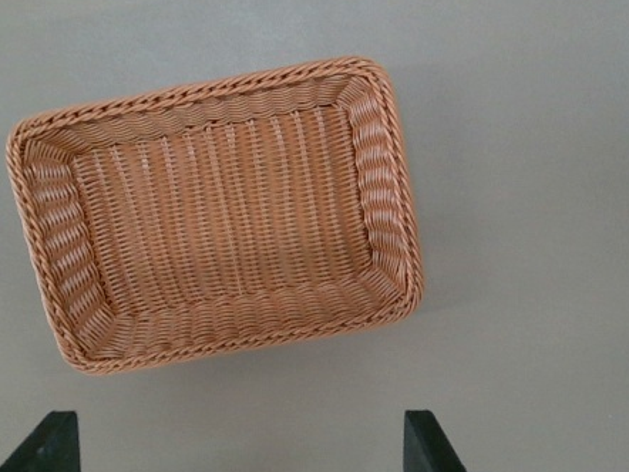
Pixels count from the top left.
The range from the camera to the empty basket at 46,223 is 480 mm.
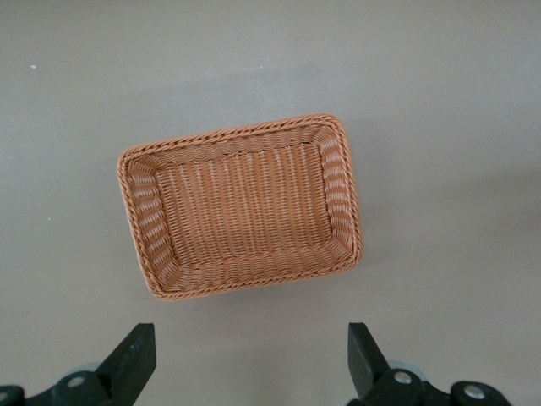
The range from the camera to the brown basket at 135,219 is 487 mm.
